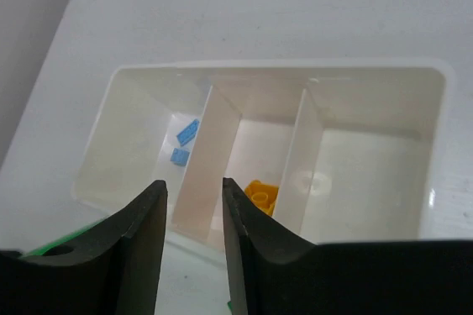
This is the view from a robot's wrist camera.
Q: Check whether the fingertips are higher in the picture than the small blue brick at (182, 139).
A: nope
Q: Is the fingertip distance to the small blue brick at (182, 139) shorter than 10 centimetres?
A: nope
